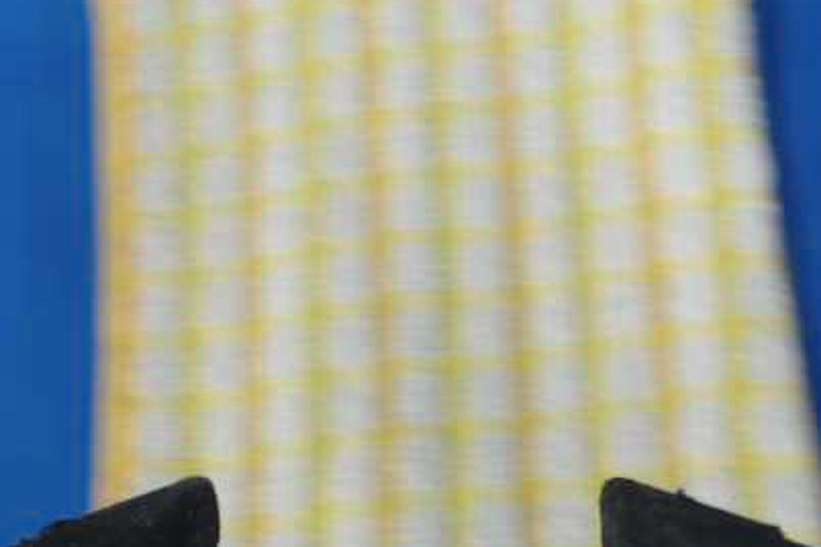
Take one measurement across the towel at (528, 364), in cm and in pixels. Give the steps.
Physical span ≈ 13.9 cm
Edges: (102, 368), (800, 363)
Span in the image = √((800 − 102)² + (368 − 363)²) = 698 px
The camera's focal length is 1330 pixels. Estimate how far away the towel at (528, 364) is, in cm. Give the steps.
Distance from the camera = focal length × physical span / span in the image = 1330 × 13.9 / 698 = 26.5 cm
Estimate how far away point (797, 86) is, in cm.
26.6
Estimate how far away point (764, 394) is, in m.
0.249
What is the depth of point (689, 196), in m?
0.262
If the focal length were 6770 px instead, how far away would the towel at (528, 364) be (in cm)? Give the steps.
Distance from the camera = focal length × physical span / span in the image = 6770 × 13.9 / 698 = 134.8 cm
